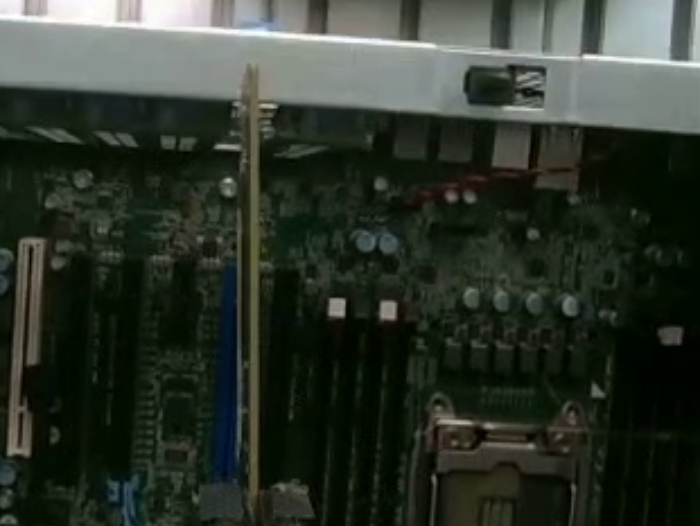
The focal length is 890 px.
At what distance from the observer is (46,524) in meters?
0.352

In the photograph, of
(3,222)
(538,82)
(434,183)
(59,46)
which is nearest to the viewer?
(59,46)

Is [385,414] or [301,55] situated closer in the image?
[301,55]

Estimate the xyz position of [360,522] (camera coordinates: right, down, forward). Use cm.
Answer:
(0.3, 10.7, 37.5)

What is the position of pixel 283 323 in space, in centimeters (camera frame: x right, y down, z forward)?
(-2.8, 2.5, 36.3)

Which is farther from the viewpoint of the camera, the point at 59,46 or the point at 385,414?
the point at 385,414

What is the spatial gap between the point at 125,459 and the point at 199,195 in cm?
11.2

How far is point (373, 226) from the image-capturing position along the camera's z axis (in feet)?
1.213

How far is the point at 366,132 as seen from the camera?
10.09 inches

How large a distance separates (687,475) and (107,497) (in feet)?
0.797

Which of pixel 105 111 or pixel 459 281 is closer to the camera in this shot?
pixel 105 111

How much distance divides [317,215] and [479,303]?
7.6cm

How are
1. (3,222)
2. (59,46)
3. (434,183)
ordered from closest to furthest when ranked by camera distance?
1. (59,46)
2. (3,222)
3. (434,183)

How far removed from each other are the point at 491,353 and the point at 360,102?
7.52 inches

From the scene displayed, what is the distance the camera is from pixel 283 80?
0.208 meters

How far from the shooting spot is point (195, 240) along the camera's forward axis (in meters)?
0.356

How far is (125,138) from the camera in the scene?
0.930ft

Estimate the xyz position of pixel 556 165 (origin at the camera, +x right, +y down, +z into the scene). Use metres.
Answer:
(0.076, -0.037, 0.352)

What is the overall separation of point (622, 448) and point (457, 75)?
9.19 inches

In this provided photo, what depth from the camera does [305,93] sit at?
0.210m

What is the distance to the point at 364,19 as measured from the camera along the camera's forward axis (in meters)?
0.380

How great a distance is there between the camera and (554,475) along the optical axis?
1.274ft

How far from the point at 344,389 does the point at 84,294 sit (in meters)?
0.112
